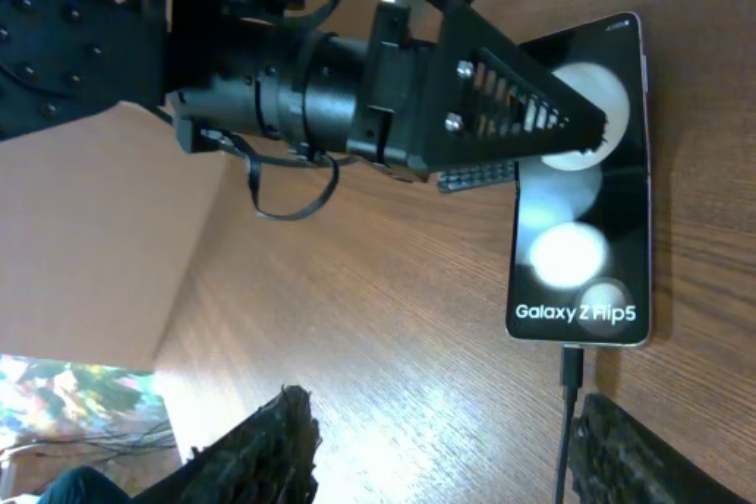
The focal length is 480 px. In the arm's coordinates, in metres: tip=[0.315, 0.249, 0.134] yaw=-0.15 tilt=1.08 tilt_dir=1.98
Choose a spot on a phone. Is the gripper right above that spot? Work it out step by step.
Phone: at (580, 248)
Where the gripper would land: (706, 432)
Offset right in the image ≈ -0.039 m
Offset up in the image ≈ 0.088 m
Image right, in the arm's axes = (cos(yaw), sin(yaw)) = (cos(-0.15), sin(-0.15)) = (0.989, -0.149)
Image up, in the arm's axes = (-sin(yaw), cos(yaw)) = (0.149, 0.989)
Move = offset right * image right + offset up * image up = -0.039 * (0.989, -0.149) + 0.088 * (0.149, 0.989) = (-0.025, 0.093) m
New position = tip + move = (0.315, 0.249) + (-0.025, 0.093) = (0.290, 0.342) m
Length of the move = sqrt((-0.025)^2 + 0.093^2) = 0.096 m
Lined up (within 0.02 m)? 0.096 >= 0.02, so no
